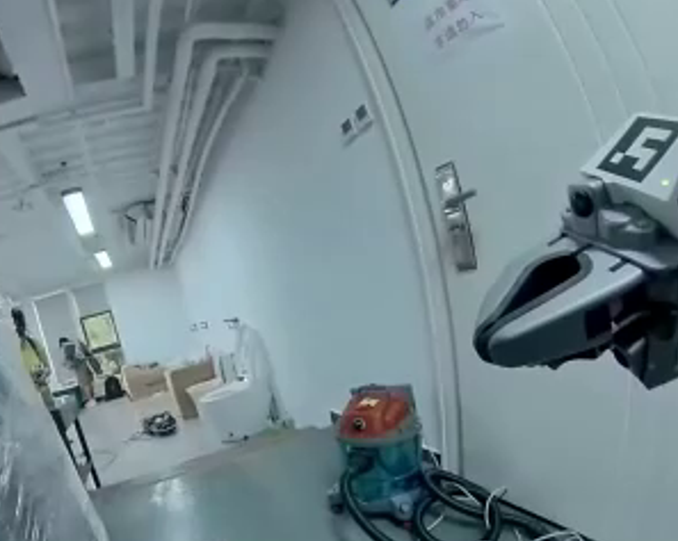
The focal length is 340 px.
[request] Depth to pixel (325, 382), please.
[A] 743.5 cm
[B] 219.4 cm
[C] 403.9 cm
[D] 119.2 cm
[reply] [B]
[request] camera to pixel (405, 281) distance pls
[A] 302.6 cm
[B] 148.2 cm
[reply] [B]
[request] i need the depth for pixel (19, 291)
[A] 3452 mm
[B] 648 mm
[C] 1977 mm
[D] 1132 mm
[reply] [A]
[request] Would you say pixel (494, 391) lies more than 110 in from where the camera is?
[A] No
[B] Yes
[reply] [A]
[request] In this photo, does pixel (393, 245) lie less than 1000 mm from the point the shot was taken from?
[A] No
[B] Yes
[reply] [A]
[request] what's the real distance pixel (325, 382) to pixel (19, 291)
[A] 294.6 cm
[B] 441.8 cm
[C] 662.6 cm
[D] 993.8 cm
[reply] [B]
